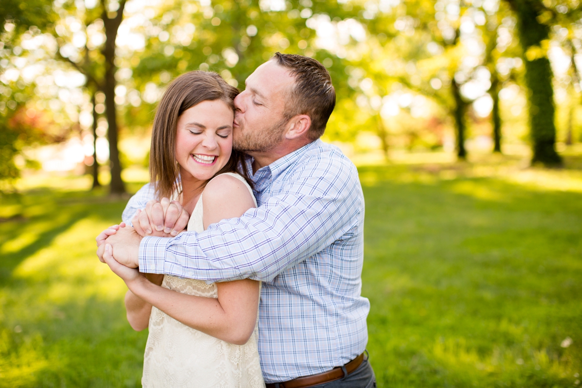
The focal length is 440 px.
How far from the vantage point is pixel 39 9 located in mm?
8344

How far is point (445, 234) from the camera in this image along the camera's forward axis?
9.19 metres

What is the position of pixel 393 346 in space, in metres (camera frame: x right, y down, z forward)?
(1.05, 1.56, 4.48)

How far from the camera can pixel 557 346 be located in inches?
171

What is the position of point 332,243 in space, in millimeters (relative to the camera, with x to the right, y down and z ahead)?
(187, 220, 1969)

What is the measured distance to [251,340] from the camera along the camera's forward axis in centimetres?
193

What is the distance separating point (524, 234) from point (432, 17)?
30.0 ft

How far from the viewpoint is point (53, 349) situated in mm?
4668

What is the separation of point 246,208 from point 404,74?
2370 cm

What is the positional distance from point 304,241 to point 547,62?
54.1ft

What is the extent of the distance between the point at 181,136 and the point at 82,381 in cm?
313

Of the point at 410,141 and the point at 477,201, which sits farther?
the point at 410,141

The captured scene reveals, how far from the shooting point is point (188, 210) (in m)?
2.16

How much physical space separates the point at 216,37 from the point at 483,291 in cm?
1287

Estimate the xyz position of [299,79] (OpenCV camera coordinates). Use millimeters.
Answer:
(40, -554, 2123)

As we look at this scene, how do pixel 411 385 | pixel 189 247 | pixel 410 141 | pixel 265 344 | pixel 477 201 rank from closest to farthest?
pixel 189 247 → pixel 265 344 → pixel 411 385 → pixel 477 201 → pixel 410 141

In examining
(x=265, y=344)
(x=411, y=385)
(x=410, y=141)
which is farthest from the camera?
(x=410, y=141)

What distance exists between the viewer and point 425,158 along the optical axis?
2927 centimetres

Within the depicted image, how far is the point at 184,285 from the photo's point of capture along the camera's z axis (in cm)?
187

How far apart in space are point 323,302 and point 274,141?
2.70ft

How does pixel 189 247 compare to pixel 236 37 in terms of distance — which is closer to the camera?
pixel 189 247

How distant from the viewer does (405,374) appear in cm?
400
